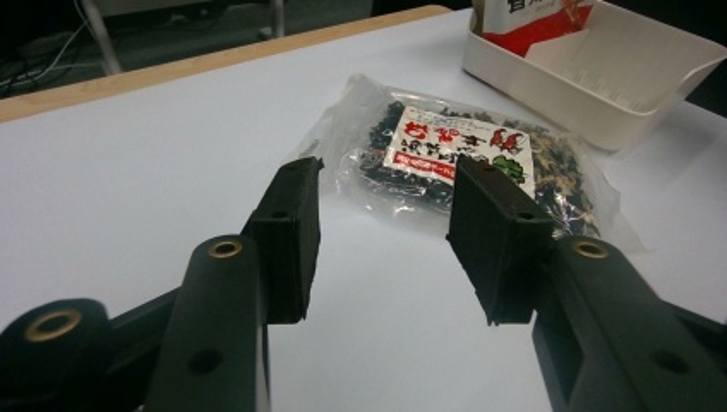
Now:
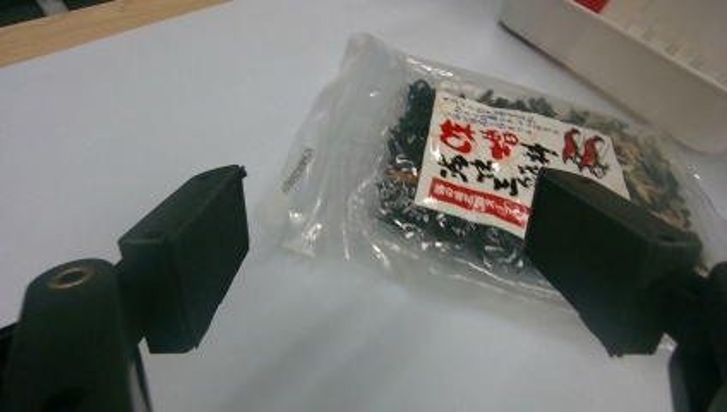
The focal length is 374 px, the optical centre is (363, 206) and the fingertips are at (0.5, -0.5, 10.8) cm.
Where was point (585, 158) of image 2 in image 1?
[506, 144]
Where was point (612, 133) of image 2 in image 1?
[533, 132]
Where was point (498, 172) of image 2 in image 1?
[442, 150]
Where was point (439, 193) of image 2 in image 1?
[400, 160]
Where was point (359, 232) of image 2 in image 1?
[346, 179]
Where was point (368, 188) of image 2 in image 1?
[353, 156]
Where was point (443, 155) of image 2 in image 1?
[404, 139]
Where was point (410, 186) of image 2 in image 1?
[381, 156]
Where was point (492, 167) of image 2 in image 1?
[438, 147]
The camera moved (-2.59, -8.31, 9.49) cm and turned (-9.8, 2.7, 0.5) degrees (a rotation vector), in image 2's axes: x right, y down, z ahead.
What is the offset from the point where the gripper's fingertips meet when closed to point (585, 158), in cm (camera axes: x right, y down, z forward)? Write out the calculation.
Match in image 1: (506, 144)
Lens distortion: small
Without the rotation = (506, 144) rotated by (9.8, -2.7, -0.5) degrees = (491, 76)
Parallax in x = 491 - 585 = -94 px
Pixels from centre = 491 - 363 = 128 px
Depth = (focal length × move right - pixels from centre × move ahead) / parallax = (374 × (-2.59) - 128 × 9.49) / (-94) = (-968.66 - 1214.72) / (-94) = -2183.38 / (-94) = 23.2 cm
Right of the camera = (x - centre x) × depth / focal length = (585 - 363) × 23.2 / 374 = 13.8 cm
Down from the camera = (y - centre y) × depth / focal length = (158 - 206) × 23.2 / 374 = -3.0 cm
Offset = (right, down, depth) - fingertips = (13.8, -3.0, 23.2) - (0.5, -0.5, 10.8) = (13.3, -2.5, 12.4) cm
Is that point where the fingertips would close? no
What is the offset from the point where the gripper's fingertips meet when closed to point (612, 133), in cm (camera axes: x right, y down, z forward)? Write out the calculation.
Match in image 1: (533, 132)
Lens distortion: small
Without the rotation = (533, 132) rotated by (9.8, -2.7, -0.5) degrees = (519, 63)
Parallax in x = 519 - 612 = -93 px
Pixels from centre = 519 - 363 = 156 px
Depth = (focal length × move right - pixels from centre × move ahead) / parallax = (374 × (-2.59) - 156 × 9.49) / (-93) = (-968.66 - 1480.44) / (-93) = -2449.1 / (-93) = 26.3 cm
Right of the camera ≈ 17.8 cm
Down from the camera ≈ -5.2 cm
Offset = (right, down, depth) - fingertips = (17.8, -5.2, 26.3) - (0.5, -0.5, 10.8) = (17.3, -4.7, 15.5) cm
Is that point where the fingertips would close? no
